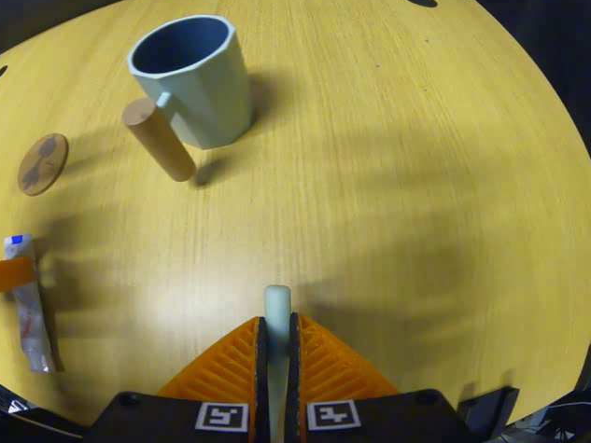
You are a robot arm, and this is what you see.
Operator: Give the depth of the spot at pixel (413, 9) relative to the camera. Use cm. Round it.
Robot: 30 centimetres
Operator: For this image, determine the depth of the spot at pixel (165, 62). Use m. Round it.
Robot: 0.19 metres
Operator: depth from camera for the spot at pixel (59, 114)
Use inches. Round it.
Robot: 10 inches
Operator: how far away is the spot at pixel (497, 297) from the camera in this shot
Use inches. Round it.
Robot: 8 inches
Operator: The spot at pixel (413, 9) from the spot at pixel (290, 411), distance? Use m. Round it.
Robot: 0.49 metres
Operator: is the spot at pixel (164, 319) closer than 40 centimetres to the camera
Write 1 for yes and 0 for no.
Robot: 1
